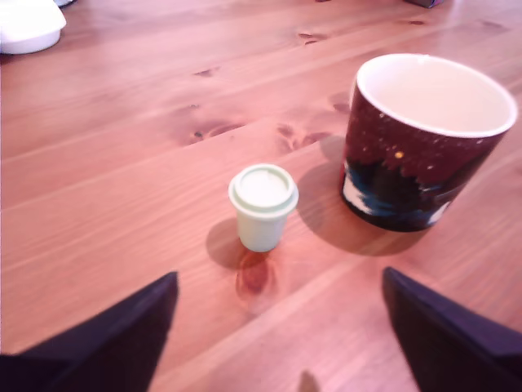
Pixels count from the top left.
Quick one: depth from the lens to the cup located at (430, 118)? 23.8 cm
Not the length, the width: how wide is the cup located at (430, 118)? 7.7 cm
